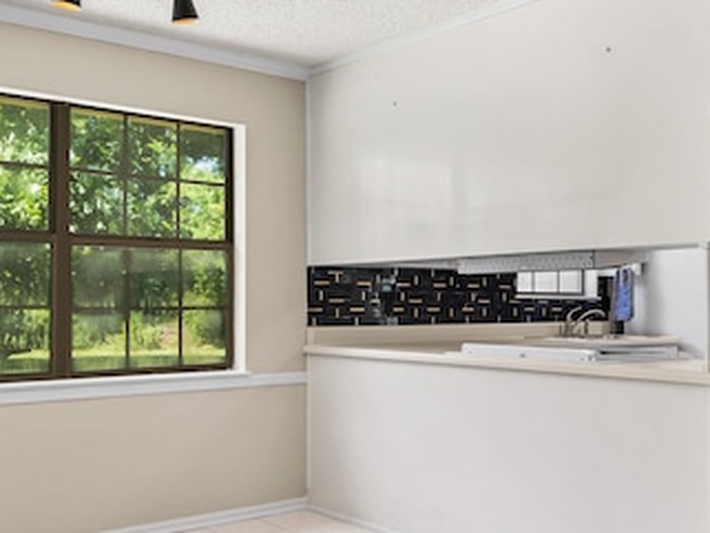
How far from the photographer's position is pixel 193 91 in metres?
4.97

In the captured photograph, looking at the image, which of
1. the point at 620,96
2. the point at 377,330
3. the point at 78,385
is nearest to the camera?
the point at 620,96

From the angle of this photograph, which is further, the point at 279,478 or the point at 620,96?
the point at 279,478

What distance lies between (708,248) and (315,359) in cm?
263

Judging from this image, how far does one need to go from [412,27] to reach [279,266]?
1602mm

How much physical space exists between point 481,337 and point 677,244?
2516 mm

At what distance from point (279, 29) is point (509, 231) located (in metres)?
1.64

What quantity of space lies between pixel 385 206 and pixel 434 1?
1.19 meters

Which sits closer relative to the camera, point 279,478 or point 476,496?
point 476,496

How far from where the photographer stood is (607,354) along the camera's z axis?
3.68 meters

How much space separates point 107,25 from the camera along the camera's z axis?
15.2ft

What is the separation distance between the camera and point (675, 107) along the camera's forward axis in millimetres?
3348

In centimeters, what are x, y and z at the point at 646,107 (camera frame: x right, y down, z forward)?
(118, -64, 346)

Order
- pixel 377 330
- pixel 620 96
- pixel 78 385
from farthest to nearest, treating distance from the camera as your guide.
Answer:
1. pixel 377 330
2. pixel 78 385
3. pixel 620 96

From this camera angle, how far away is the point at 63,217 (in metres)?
4.54

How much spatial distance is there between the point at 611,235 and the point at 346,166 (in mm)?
1973

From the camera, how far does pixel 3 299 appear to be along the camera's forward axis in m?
4.40

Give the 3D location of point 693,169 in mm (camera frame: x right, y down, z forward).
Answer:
(1297, -373, 3268)

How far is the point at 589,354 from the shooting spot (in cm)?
366

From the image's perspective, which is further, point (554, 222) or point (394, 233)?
point (394, 233)

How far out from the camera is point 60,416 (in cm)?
446

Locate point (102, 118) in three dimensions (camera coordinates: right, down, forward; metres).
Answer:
(-1.33, -0.78, 4.78)

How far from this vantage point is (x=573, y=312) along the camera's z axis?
20.7ft
